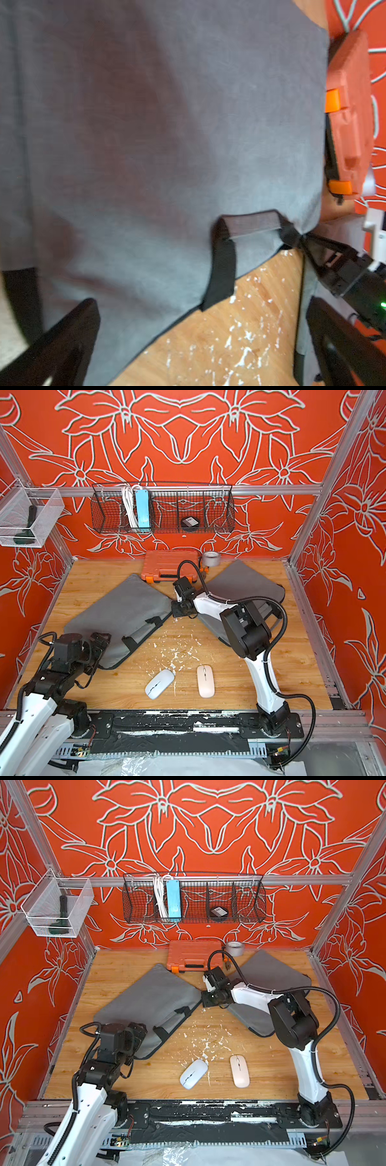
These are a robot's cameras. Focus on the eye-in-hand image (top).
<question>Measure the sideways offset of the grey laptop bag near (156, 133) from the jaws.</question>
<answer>left by 1.1 in</answer>
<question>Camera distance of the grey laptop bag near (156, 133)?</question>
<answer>5.5 in</answer>
